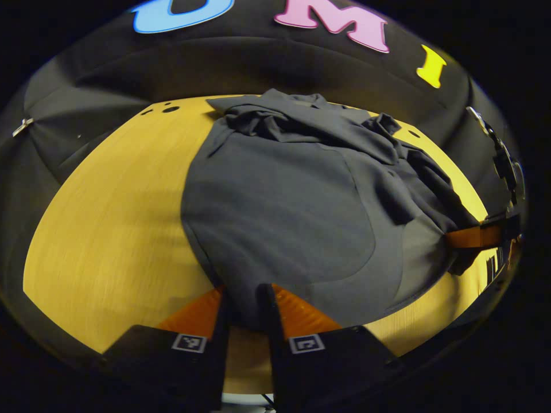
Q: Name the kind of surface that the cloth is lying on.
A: a yellowish wooden tabletop
Q: Checking: how far is point (338,223) from my camera right now, in millimetres?
A: 188 millimeters
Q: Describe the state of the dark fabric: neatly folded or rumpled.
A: rumpled, partly bunched up
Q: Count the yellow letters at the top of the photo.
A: There is one yellow letter.
Q: Pick the farther one: the yellow wooden desk near (112,229) or point (395,204).
A: Point (395,204)
Q: which one closer to camera, point (158,250) or point (315,187)?
A: Point (158,250)
